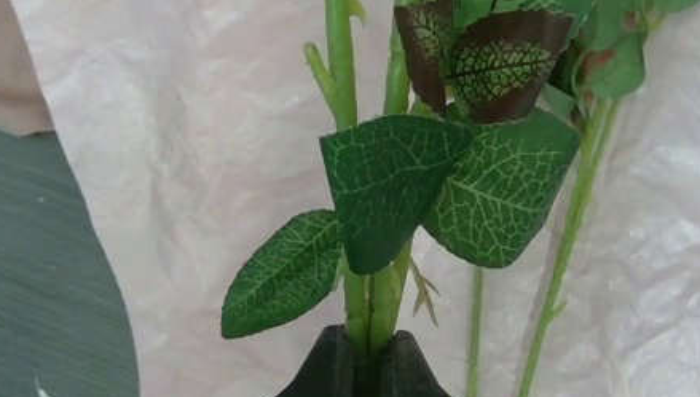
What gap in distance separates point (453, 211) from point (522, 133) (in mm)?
17

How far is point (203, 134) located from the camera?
42.2 centimetres

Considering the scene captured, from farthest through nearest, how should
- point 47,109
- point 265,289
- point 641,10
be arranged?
point 47,109
point 641,10
point 265,289

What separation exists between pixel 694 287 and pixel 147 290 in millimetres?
315

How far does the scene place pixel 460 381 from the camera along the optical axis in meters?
0.373

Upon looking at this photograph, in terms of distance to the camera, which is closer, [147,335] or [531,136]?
[531,136]

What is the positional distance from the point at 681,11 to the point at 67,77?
1.113 ft

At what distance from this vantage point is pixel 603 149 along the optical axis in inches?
14.76

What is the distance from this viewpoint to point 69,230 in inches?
17.59

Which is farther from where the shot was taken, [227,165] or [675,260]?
[227,165]

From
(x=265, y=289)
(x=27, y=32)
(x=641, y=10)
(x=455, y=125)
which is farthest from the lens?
(x=27, y=32)

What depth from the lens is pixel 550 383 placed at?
0.361 meters

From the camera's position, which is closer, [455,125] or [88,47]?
[455,125]

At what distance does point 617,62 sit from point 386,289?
26.9cm

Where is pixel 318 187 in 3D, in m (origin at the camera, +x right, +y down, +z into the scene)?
(-0.018, -0.006, 0.405)

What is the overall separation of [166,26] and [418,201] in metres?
0.345

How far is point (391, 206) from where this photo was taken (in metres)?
0.114

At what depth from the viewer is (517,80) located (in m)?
0.111

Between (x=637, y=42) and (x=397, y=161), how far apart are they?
0.275m

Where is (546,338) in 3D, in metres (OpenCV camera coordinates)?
(0.107, 0.076, 0.366)

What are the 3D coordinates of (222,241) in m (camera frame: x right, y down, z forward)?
(-0.076, 0.027, 0.417)

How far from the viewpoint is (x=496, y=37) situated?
0.111 meters

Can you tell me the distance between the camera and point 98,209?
422 millimetres
